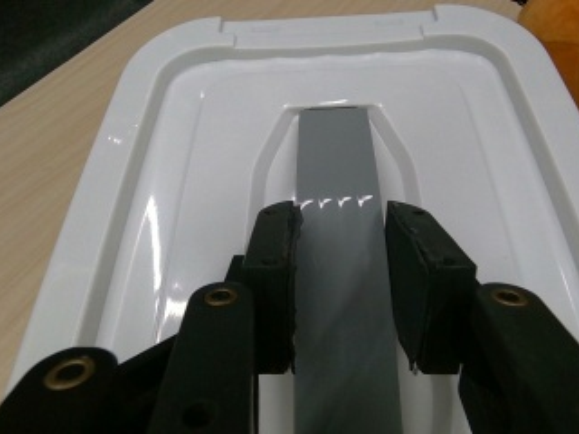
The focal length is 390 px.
Work out how far the spot at [333, 192] is from the camera's viewpoint. Give it in metres. A rough figure will do.
0.13 meters
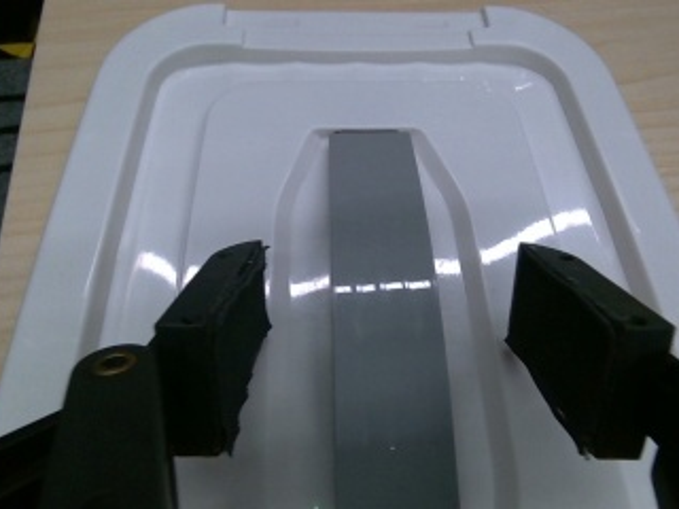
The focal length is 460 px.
Work out how far the grey handle strip @ [378, 191] is from the camera's viewpoint. Give it in metres. A rough figure will do.
0.13 meters
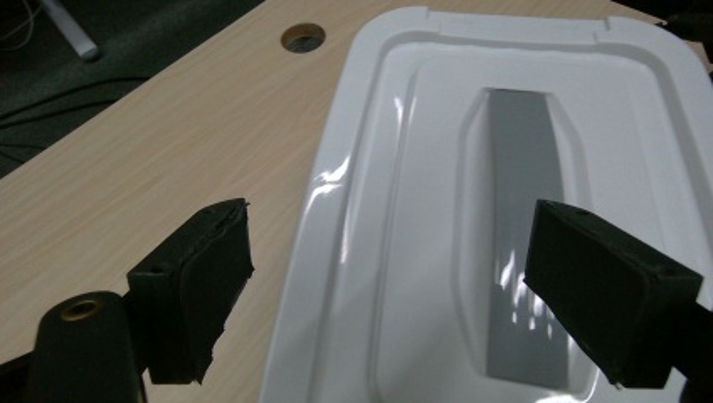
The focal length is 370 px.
Work out how far the lid @ [438, 151] is from the camera's viewpoint. Give it in metres. A rough figure will do.
0.18 meters
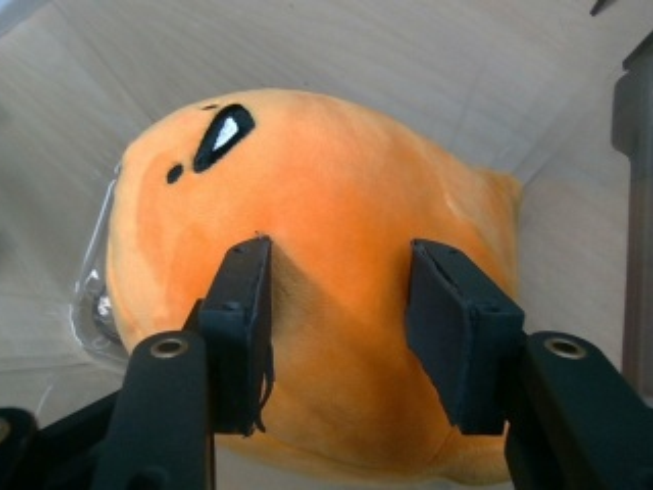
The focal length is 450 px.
Work out how far the spot at [651, 429] is from the camera's viewpoint. Give it in metres. A rough figure will do.
0.05 meters
